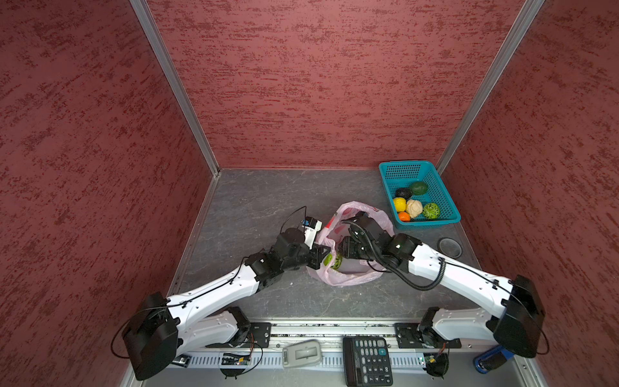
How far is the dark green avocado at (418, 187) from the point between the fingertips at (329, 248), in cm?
58.1
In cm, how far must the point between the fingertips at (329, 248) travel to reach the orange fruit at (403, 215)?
40.3
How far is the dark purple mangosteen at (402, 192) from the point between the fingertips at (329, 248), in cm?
50.8
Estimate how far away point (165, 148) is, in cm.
86.3
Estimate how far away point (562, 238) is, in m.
0.644
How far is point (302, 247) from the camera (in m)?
0.605
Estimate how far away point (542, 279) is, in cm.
69.9
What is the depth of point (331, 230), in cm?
74.1
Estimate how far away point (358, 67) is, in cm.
86.4
